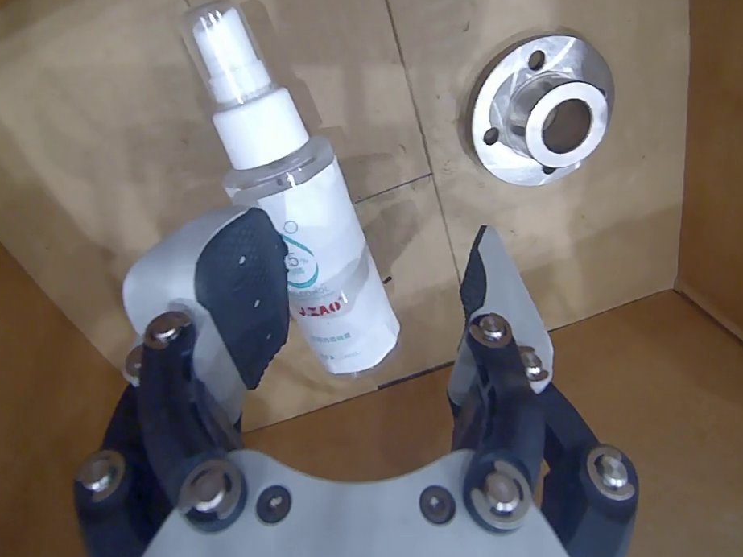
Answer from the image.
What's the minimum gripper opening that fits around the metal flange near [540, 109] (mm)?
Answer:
60 millimeters
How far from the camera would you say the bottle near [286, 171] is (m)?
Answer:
0.11 meters
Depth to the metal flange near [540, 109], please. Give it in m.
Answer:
0.14 meters
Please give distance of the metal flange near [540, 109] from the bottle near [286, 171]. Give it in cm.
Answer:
9 centimeters
